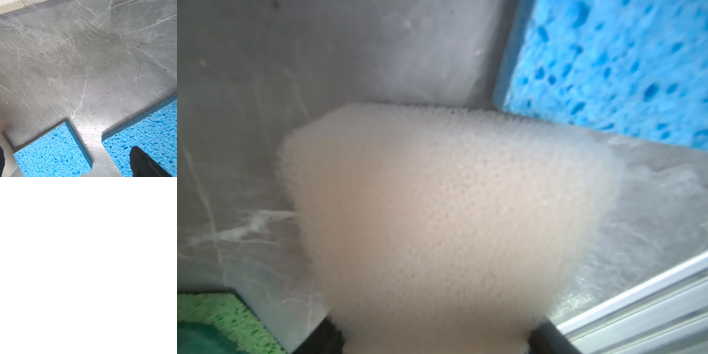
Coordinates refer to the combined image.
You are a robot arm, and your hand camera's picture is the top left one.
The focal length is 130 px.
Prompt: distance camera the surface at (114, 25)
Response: Estimated at 188 mm.

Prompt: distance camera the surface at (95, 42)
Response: Estimated at 193 mm.

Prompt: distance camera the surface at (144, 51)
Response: Estimated at 187 mm.

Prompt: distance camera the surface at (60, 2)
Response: Estimated at 193 mm.

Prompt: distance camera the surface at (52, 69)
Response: Estimated at 206 mm.

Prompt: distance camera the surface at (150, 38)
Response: Estimated at 184 mm.

